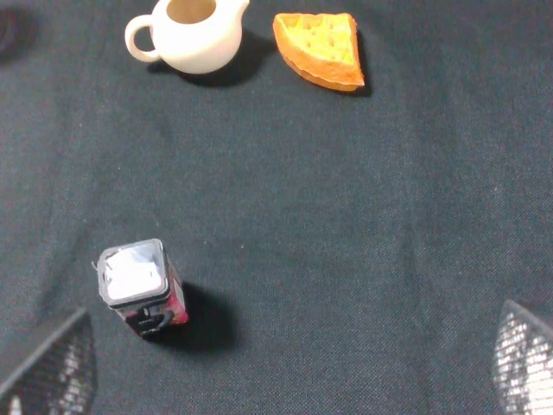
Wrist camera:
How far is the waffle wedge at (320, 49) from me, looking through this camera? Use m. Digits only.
0.501
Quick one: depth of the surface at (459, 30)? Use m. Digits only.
0.551
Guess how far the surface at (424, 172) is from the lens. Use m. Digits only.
0.467
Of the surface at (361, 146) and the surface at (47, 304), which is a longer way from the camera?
surface at (361, 146)
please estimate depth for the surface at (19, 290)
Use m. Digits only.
0.422
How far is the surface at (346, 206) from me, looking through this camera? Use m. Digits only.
0.453
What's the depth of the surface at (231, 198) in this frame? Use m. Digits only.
0.460
